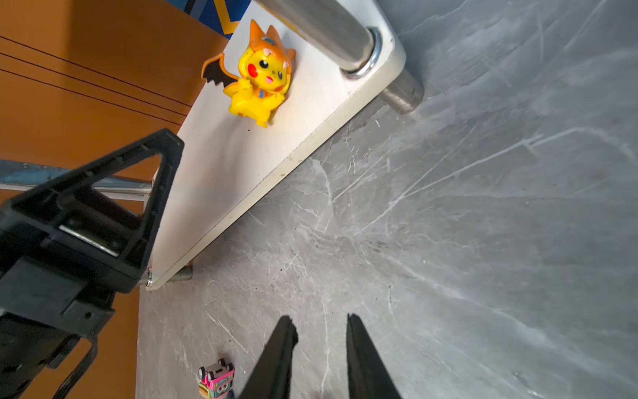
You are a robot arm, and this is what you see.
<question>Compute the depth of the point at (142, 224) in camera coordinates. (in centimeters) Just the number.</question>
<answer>15.3</answer>
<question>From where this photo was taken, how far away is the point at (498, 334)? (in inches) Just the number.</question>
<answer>5.7</answer>
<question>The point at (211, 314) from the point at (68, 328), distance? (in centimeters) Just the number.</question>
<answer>29.0</answer>
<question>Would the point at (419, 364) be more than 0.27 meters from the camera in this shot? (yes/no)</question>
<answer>No.</answer>
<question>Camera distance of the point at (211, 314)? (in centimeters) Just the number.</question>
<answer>38.7</answer>
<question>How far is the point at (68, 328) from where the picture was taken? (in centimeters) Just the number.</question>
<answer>12.1</answer>
